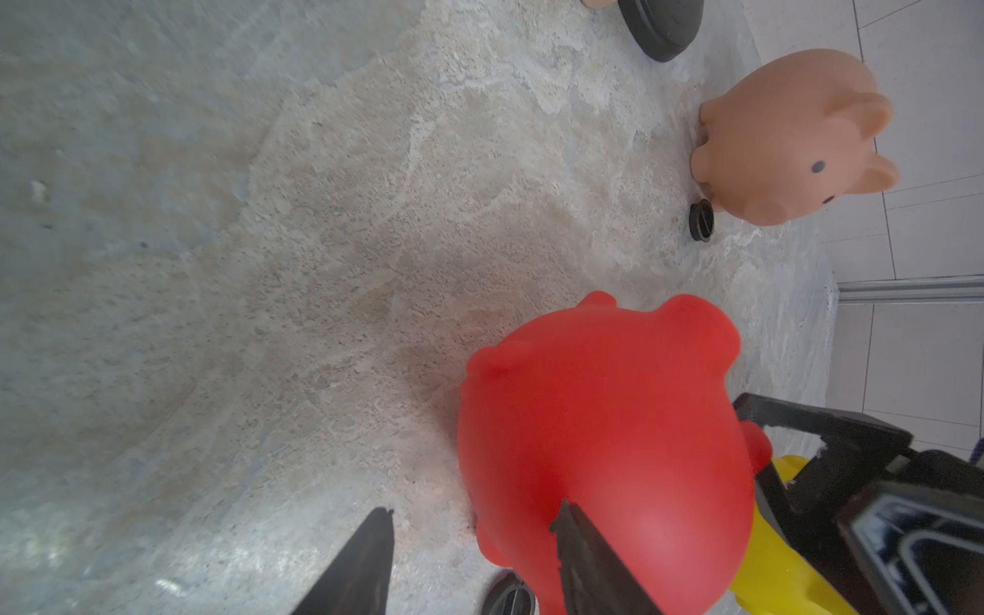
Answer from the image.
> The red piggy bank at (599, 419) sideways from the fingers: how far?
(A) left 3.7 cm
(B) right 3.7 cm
(B)
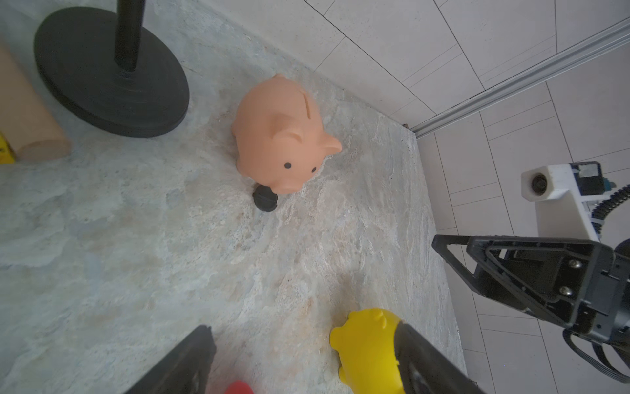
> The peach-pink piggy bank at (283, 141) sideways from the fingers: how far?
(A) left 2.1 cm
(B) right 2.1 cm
(A)
